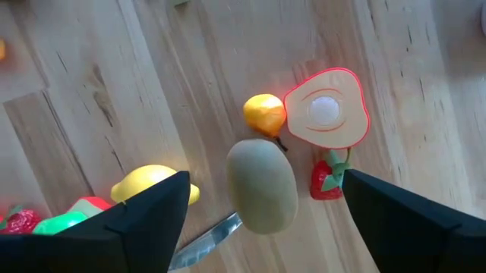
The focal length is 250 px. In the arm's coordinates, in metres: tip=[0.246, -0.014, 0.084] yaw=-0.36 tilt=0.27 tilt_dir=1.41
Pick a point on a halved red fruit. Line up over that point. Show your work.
Halved red fruit: pixel (329, 110)
Where the gripper would land: (268, 156)
Offset right in the picture ≈ 0.042 m
Offset up in the picture ≈ 0.030 m
Picture right, in the arm's axes = (cos(yaw), sin(yaw)) = (cos(-0.36), sin(-0.36)) = (0.936, -0.352)
Picture up, in the arm's axes = (-sin(yaw), cos(yaw)) = (0.352, 0.936)
Move = offset right × picture right + offset up × picture up = 0.042 × (0.936, -0.352) + 0.030 × (0.352, 0.936) = (0.050, 0.013) m
Goal = tip + move = (0.246, -0.014) + (0.050, 0.013) = (0.296, -0.001) m
Distance to move = √(0.050² + 0.013²) = 0.052 m
Lined up already (within 0.02 m)? 0.052 ≥ 0.02, so no
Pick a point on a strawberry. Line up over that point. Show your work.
Strawberry: pixel (325, 182)
Where the gripper would land: (268, 156)
Offset right in the picture ≈ 0.041 m
Offset up in the picture ≈ -0.022 m
Picture right, in the arm's axes = (cos(yaw), sin(yaw)) = (cos(-0.36), sin(-0.36)) = (0.936, -0.352)
Picture up, in the arm's axes = (-sin(yaw), cos(yaw)) = (0.352, 0.936)
Move = offset right × picture right + offset up × picture up = 0.041 × (0.936, -0.352) + (-0.022) × (0.352, 0.936) = (0.031, -0.035) m
Goal = tip + move = (0.246, -0.014) + (0.031, -0.035) = (0.277, -0.049) m
Distance to move = √(0.031² + (-0.035)²) = 0.047 m
Lined up already (within 0.02 m)? 0.047 ≥ 0.02, so no
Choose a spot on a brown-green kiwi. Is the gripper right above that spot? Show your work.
Brown-green kiwi: pixel (263, 189)
Where the gripper would land: (268, 156)
Offset right in the picture ≈ -0.004 m
Offset up in the picture ≈ -0.022 m
Picture right, in the arm's axes = (cos(yaw), sin(yaw)) = (cos(-0.36), sin(-0.36)) = (0.936, -0.352)
Picture up, in the arm's axes = (-sin(yaw), cos(yaw)) = (0.352, 0.936)
Move = offset right × picture right + offset up × picture up = -0.004 × (0.936, -0.352) + (-0.022) × (0.352, 0.936) = (-0.011, -0.019) m
Goal = tip + move = (0.246, -0.014) + (-0.011, -0.019) = (0.235, -0.033) m
Distance to move = √((-0.011)² + (-0.019)²) = 0.022 m
Lined up (within 0.02 m)? 0.022 ≥ 0.02, so no
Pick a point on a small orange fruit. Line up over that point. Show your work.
Small orange fruit: pixel (263, 112)
Where the gripper would land: (268, 156)
Offset right in the picture ≈ -0.003 m
Offset up in the picture ≈ 0.029 m
Picture right, in the arm's axes = (cos(yaw), sin(yaw)) = (cos(-0.36), sin(-0.36)) = (0.936, -0.352)
Picture up, in the arm's axes = (-sin(yaw), cos(yaw)) = (0.352, 0.936)
Move = offset right × picture right + offset up × picture up = -0.003 × (0.936, -0.352) + 0.029 × (0.352, 0.936) = (0.007, 0.028) m
Goal = tip + move = (0.246, -0.014) + (0.007, 0.028) = (0.253, 0.014) m
Distance to move = √(0.007² + 0.028²) = 0.029 m
Lined up already (within 0.02 m)? 0.029 ≥ 0.02, so no
